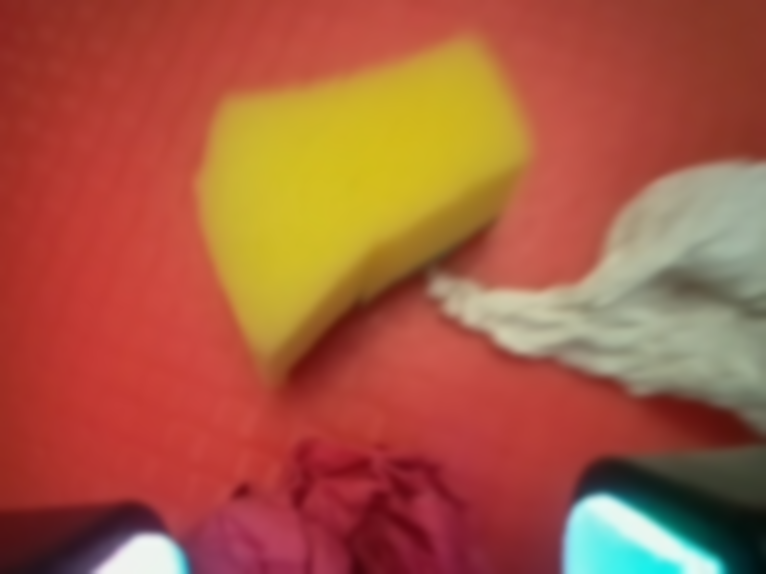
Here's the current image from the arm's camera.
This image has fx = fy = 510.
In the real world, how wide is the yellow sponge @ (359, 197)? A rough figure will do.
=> ~37 mm
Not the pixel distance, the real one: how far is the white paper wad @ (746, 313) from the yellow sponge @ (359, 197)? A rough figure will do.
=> ~77 mm
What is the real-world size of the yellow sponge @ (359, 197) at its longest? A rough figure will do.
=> ~55 mm
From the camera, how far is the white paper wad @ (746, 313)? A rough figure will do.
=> ~94 mm
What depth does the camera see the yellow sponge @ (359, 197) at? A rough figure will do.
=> ~77 mm
